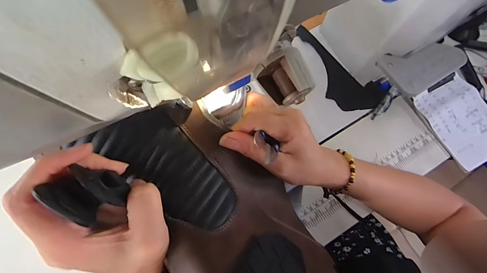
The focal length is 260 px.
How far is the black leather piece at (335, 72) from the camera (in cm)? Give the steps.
Endpoints: (296, 35), (382, 100)
True size ≈ 18.7 cm
Size in the image = √((382 - 296)² + (100 - 35)²) = 108 px
Distance from the camera = focal length · true size / size in the image = 260 · 18.7 / 108 = 45.0 cm
